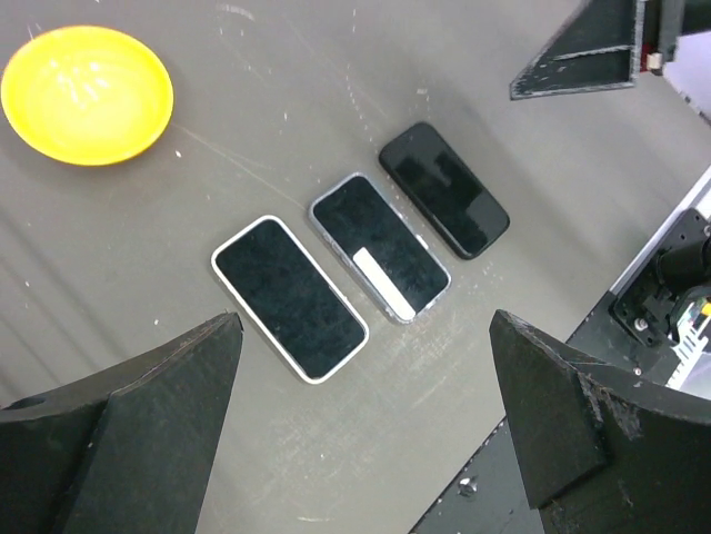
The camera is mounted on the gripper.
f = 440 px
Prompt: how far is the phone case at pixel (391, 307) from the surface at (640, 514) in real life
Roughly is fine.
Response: About 35 cm.

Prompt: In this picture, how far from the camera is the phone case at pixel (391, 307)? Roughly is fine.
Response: About 42 cm.

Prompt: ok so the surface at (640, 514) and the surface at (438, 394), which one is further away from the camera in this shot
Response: The surface at (438, 394).

